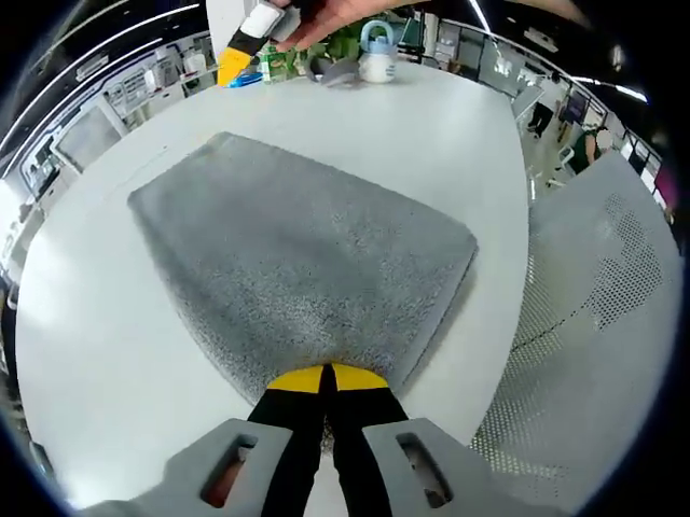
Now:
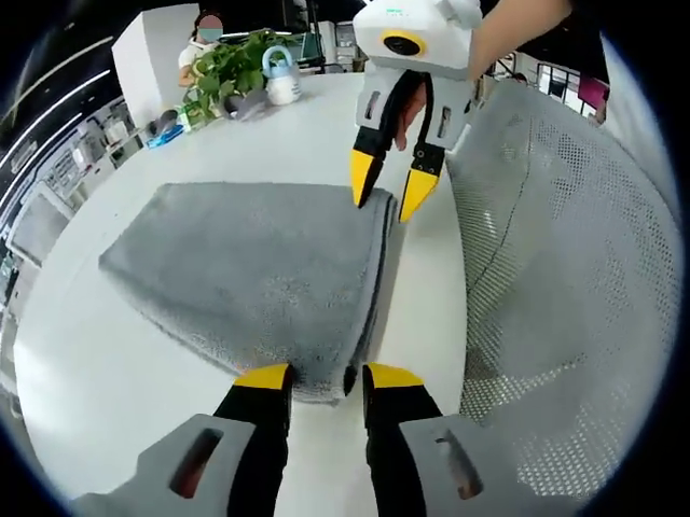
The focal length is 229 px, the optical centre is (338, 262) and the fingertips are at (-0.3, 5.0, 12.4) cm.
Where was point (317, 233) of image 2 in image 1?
[383, 249]
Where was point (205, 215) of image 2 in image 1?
[258, 184]
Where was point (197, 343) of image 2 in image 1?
[200, 339]
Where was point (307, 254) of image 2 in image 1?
[366, 270]
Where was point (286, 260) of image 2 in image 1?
[338, 267]
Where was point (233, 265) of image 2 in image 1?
[273, 253]
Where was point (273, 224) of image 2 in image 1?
[333, 222]
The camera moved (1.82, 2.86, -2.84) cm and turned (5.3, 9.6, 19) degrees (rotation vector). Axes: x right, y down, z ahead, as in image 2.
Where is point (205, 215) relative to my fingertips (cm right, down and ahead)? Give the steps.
Match in image 1: (258, 184)
Lens distortion: too large to triangulate
Depth ≈ 22.1 cm
Right of the camera ≈ -14.8 cm
Down from the camera ≈ -5.2 cm
From the fingertips = (right, down, depth) - fingertips = (-14.8, -5.2, 22.1) - (-0.3, 5.0, 12.4) = (-14.5, -10.2, 9.7) cm
Would closing now pinch that exact spot? no
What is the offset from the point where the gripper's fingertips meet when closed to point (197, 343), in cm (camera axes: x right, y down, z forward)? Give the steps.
Match in image 1: (200, 339)
Lens distortion: large, but it has little effect on this depth
With the camera's turn undone = (200, 339) rotated by (-5.3, -9.6, -19) degrees = (177, 430)
Parallax in y = 430 - 343 = 87 px
Pixels from centre = 430 - 262 = 168 px
Depth = (focal length × move down - pixels from centre × move ahead) / parallax = (229 × 2.86 - 168 × (-2.84)) / 87 = (654.94 - (-477.12)) / 87 = 1132.06 / 87 = 13.0 cm
Right of the camera ≈ -9.8 cm
Down from the camera ≈ 5.6 cm
From the fingertips = (right, down, depth) - fingertips = (-9.8, 5.6, 13.0) - (-0.3, 5.0, 12.4) = (-9.5, 0.6, 0.6) cm
Would closing now pinch that exact spot? no
